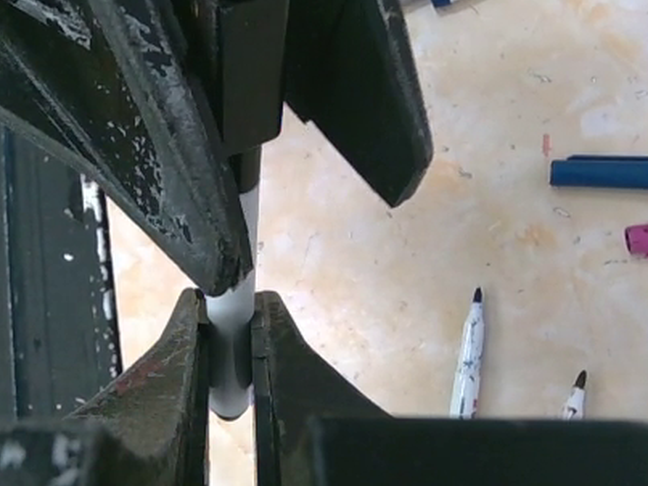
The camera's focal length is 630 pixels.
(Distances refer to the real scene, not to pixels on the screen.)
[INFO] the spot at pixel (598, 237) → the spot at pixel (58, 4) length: 241 mm
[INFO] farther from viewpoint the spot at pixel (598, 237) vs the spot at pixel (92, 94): the spot at pixel (598, 237)
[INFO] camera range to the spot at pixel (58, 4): 78 mm
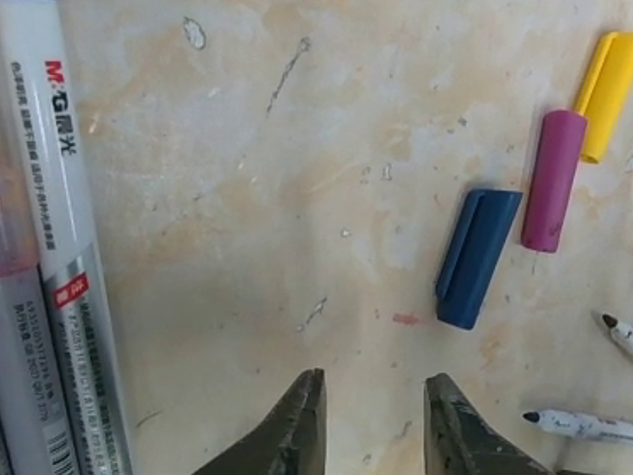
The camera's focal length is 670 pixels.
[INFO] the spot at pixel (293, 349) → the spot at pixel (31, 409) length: 63 mm
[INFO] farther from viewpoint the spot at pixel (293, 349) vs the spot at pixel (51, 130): the spot at pixel (293, 349)
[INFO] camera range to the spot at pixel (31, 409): 120 mm
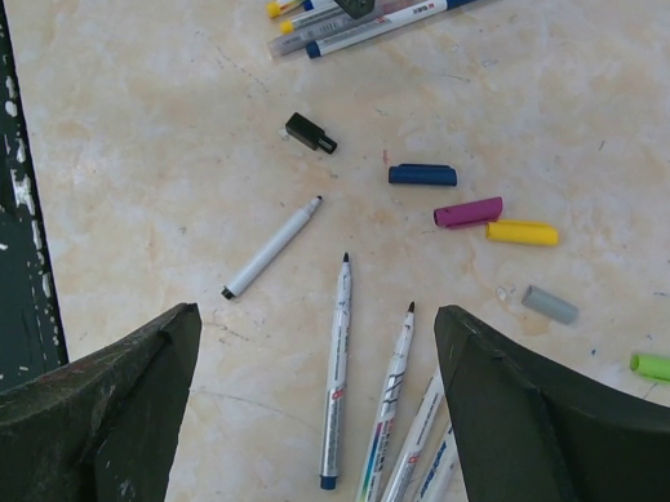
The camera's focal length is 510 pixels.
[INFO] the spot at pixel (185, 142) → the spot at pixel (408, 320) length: 183 mm
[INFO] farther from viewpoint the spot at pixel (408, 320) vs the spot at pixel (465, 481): the spot at pixel (408, 320)
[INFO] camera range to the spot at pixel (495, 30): 343 mm
